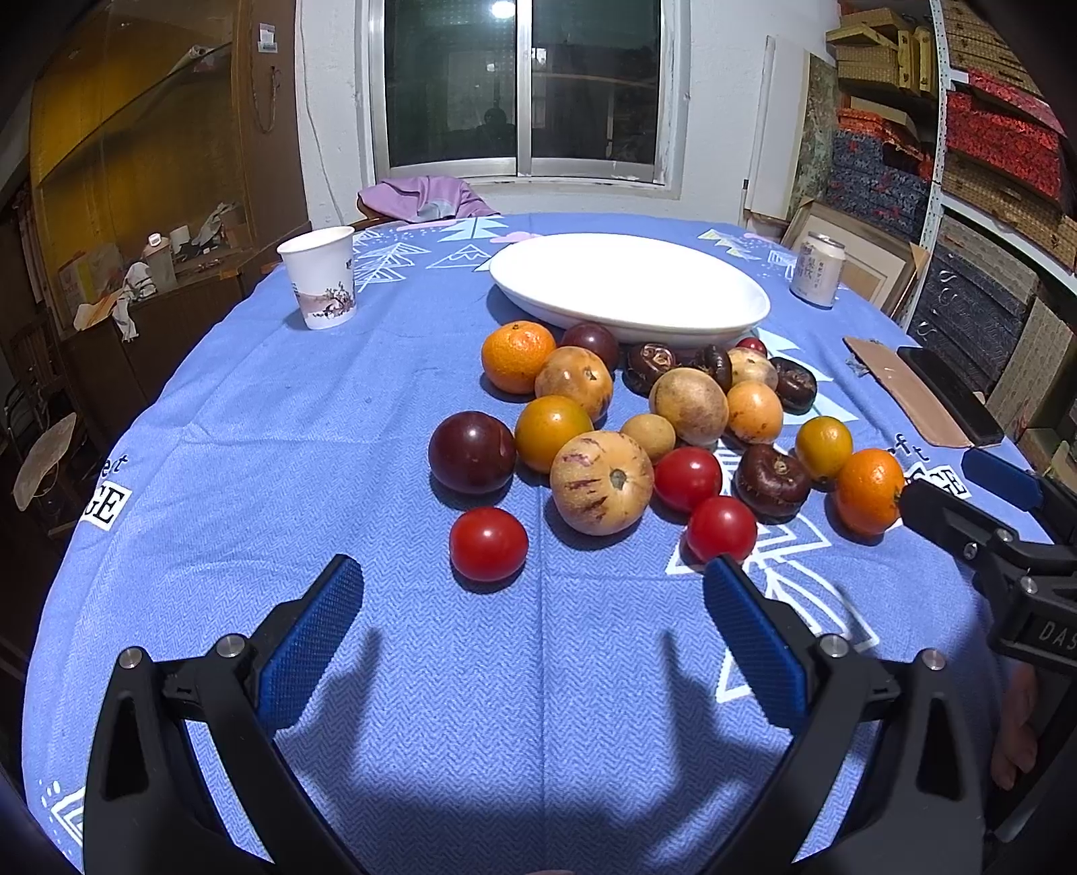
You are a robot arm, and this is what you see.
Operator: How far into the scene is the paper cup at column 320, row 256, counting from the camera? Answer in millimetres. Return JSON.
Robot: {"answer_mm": 290}
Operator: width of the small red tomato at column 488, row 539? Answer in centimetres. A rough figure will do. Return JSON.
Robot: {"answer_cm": 3}
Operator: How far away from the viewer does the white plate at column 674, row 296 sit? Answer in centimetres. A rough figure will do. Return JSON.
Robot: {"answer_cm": 38}
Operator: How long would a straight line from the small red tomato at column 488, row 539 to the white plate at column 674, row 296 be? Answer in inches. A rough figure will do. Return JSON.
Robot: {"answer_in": 13}
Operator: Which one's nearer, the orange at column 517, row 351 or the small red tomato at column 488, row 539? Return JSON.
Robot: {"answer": "small red tomato"}
